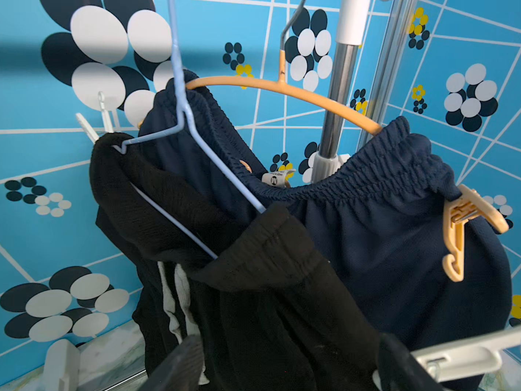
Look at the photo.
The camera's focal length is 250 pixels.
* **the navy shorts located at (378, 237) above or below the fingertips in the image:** above
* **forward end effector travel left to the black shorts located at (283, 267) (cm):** 4.1
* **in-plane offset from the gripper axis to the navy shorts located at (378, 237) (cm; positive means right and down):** 7.5, 2.1
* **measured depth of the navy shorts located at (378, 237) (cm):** 19.8
